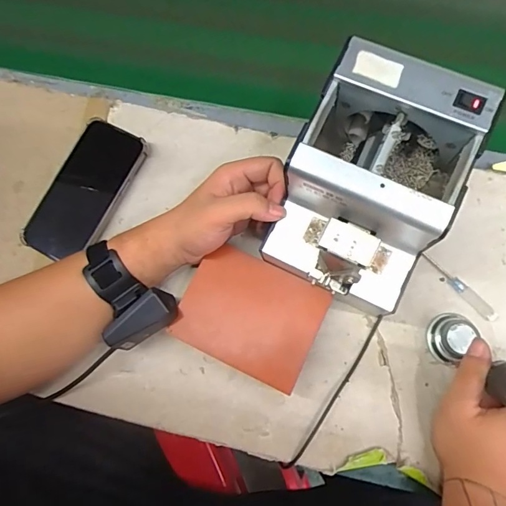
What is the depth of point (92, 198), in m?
0.47
